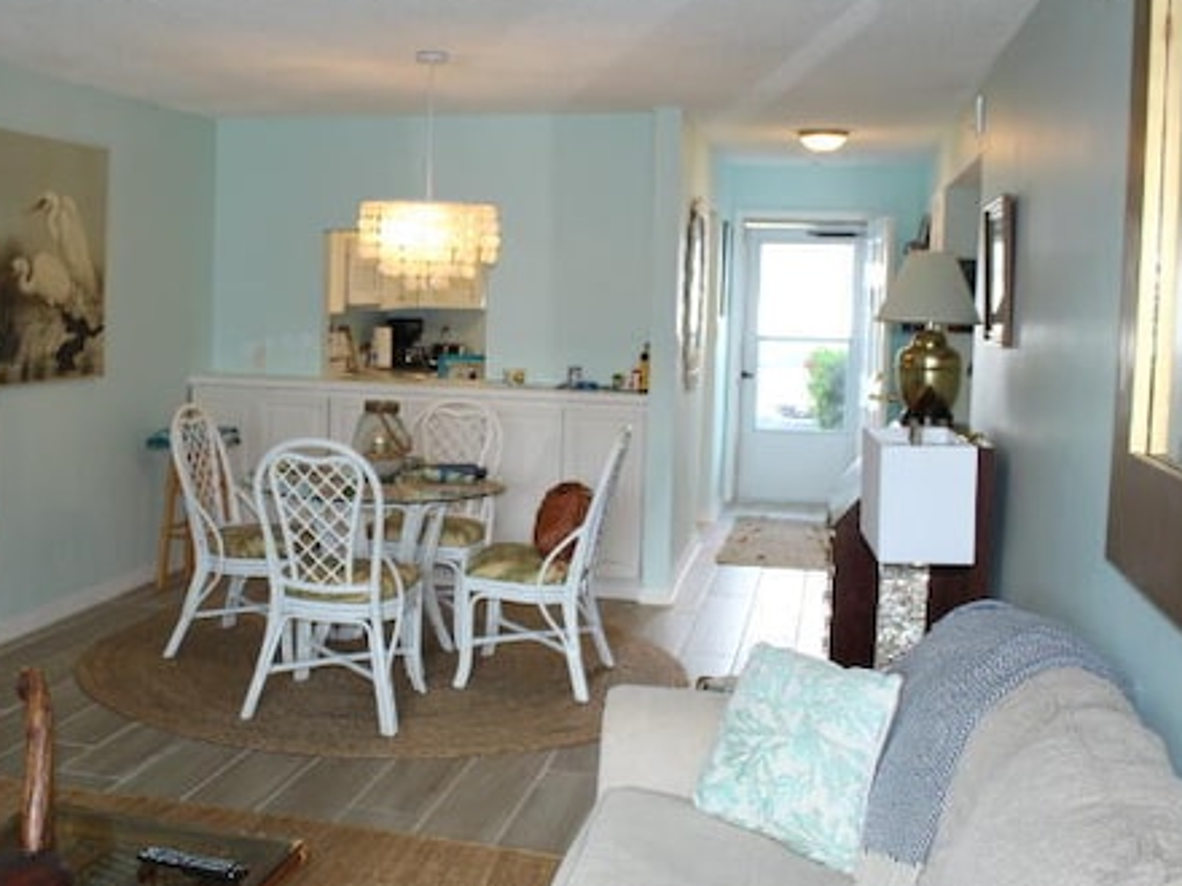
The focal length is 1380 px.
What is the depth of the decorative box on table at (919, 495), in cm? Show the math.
Edges: (923, 427), (922, 567)
Physical size ≈ 35.7 cm
Size in the image = √((923 − 922)² + (567 − 427)²) = 140 px
Distance from the camera = focal length × physical size ÷ size in the image = 1380 × 35.7 ÷ 140 = 351.9 cm
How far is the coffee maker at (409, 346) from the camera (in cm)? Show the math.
Edges: (406, 316), (406, 369)
Physical size ≈ 30.0 cm
Size in the image = 369 − 316 = 53 px
Distance from the camera = focal length × physical size ÷ size in the image = 1380 × 30.0 ÷ 53 = 781.1 cm
